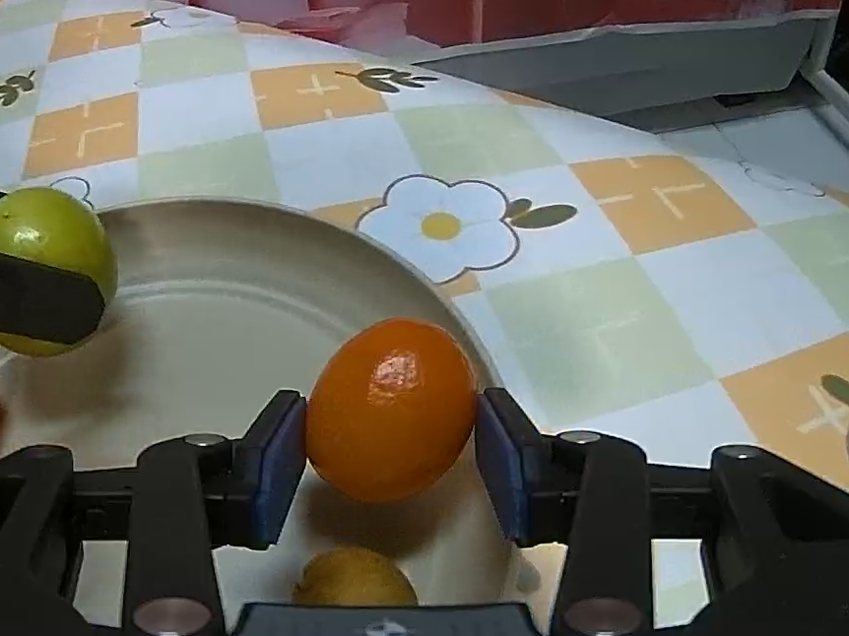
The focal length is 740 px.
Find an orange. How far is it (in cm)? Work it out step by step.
Location: (392, 409)
Edge pixels: (323, 480), (458, 345)
Span in the image = sqrt((458 - 323)**2 + (480 - 345)**2) = 191 px
Physical span ~ 3.9 cm
Depth = focal length * physical span / span in the image = 740 * 3.9 / 191 = 15.1 cm
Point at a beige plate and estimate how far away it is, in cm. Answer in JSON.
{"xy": [254, 256], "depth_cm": 22.6}
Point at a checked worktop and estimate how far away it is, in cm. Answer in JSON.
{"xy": [638, 266], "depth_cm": 23.8}
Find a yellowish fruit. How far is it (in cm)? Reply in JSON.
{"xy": [358, 576], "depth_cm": 14.1}
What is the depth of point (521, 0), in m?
0.866
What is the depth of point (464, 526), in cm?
16.1
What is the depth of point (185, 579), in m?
0.063
